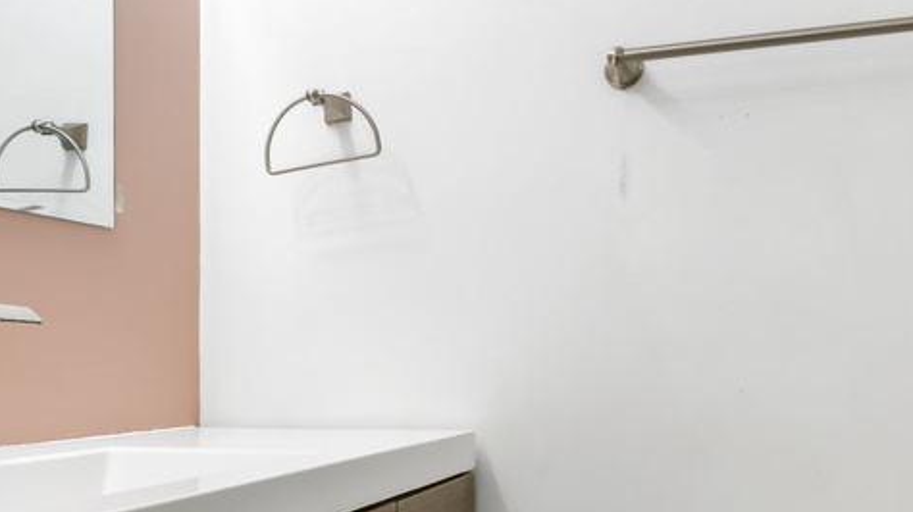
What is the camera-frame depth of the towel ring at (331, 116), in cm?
151.9
